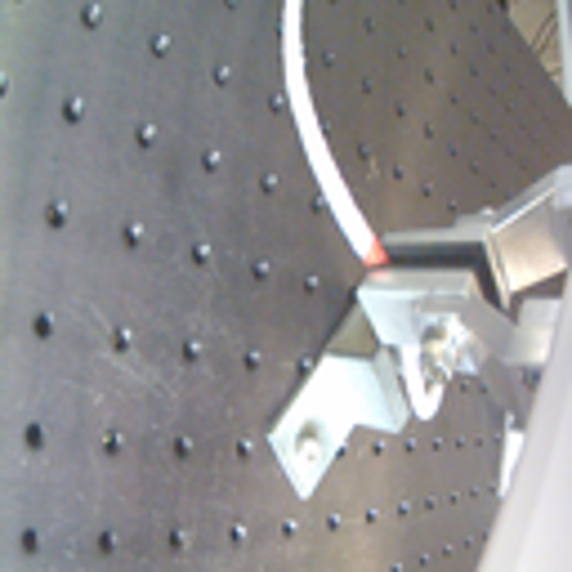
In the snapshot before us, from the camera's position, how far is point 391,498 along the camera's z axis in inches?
8.43

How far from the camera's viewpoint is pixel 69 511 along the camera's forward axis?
0.126 metres

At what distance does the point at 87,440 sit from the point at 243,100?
0.339 feet

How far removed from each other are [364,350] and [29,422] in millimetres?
116

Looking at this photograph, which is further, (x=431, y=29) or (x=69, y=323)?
(x=431, y=29)

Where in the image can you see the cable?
(323, 158)

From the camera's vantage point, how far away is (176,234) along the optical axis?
15.1cm

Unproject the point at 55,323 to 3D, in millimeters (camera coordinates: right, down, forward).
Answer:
(-66, 9, 126)

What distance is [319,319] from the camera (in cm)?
18.7

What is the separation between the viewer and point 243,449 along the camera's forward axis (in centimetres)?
16.8

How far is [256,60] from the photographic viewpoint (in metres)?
0.170

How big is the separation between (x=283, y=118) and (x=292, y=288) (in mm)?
50

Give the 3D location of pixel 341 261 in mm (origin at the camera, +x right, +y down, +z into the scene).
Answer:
(25, -7, 195)

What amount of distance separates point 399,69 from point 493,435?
0.182 meters

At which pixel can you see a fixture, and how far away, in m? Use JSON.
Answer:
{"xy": [346, 404], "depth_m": 0.191}

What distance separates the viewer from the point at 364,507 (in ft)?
0.665

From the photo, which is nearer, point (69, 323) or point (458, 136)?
point (69, 323)

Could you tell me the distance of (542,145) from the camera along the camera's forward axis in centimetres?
34.0

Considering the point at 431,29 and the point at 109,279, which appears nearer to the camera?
the point at 109,279
